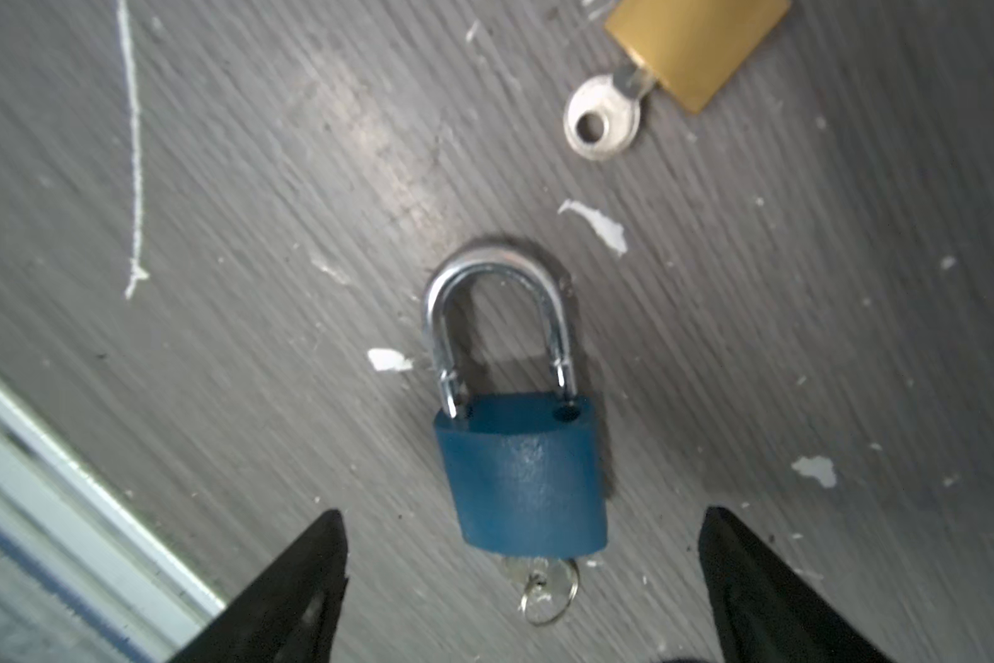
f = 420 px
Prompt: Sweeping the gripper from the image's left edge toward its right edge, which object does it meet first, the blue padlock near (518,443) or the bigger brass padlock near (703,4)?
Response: the blue padlock

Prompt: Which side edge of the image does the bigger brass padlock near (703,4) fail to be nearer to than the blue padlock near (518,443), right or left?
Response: left

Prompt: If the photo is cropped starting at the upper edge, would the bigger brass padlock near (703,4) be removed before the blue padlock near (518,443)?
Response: yes

